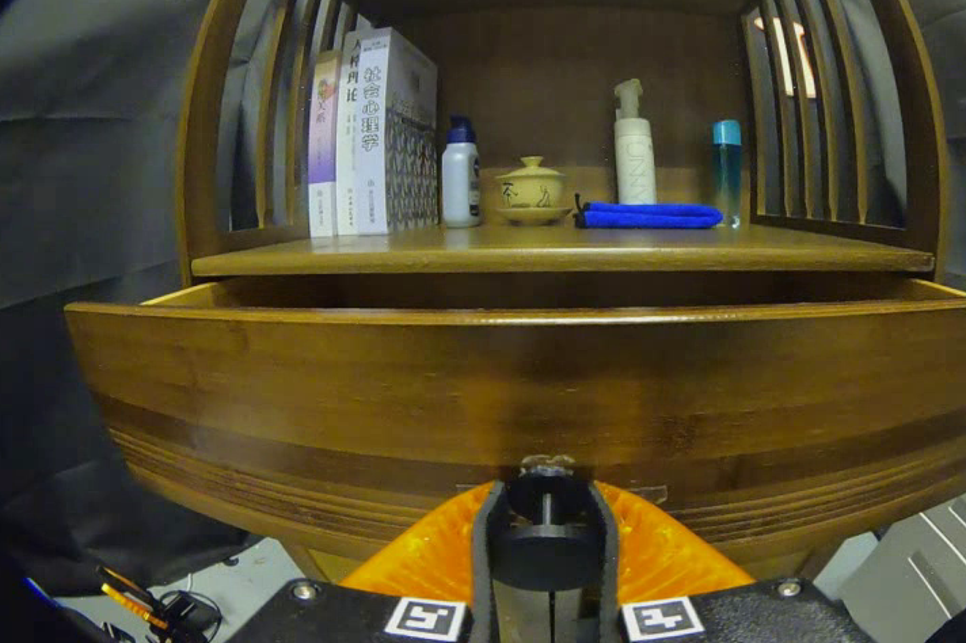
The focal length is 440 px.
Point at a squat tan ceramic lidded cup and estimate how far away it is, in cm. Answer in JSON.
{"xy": [533, 190], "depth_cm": 44.7}
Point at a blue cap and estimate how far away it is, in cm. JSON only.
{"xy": [461, 132], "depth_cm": 43.8}
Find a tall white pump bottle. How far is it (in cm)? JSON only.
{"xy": [632, 147], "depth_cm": 46.2}
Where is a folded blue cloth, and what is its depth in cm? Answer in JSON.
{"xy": [649, 216], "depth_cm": 40.6}
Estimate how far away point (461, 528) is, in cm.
10.6
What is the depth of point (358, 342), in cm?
13.6
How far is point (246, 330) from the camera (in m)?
0.136
